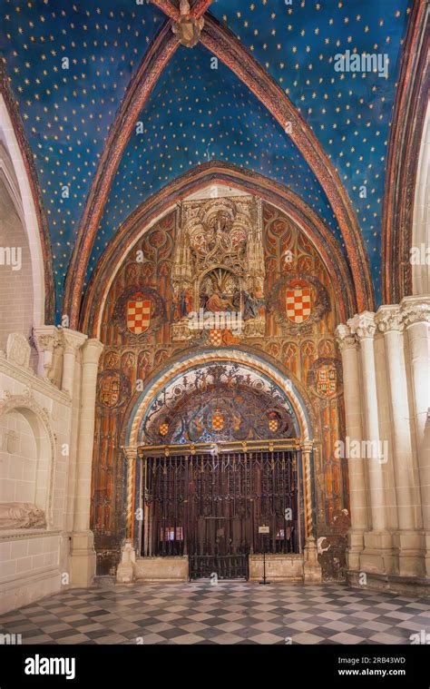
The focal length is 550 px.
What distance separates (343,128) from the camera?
33.3 ft

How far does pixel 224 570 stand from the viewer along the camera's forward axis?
460 inches

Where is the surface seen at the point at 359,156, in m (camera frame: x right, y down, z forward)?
(2.71, -3.52, 10.35)

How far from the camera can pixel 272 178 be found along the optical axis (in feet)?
39.9

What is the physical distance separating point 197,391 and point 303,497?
3.39 m

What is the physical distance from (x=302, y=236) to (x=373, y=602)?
7642mm

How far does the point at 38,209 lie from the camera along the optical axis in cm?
1084

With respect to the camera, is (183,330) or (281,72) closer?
(281,72)

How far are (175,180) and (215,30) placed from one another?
3658 mm

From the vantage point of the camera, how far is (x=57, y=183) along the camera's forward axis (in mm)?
10766

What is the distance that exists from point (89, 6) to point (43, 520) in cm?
847

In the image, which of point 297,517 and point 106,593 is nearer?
point 106,593

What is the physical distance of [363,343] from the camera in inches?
423

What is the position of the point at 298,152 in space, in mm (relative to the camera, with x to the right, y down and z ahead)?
(1674, -3837, 11023)

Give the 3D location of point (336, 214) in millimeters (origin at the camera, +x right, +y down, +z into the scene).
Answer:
(2435, -2609, 11109)

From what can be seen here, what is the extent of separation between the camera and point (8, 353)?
8.53 meters

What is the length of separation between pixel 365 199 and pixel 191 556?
821 cm

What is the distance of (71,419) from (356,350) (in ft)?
19.4

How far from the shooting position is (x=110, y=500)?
38.2 feet

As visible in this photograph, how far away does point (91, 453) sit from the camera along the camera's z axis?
1134 centimetres

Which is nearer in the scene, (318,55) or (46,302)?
(318,55)
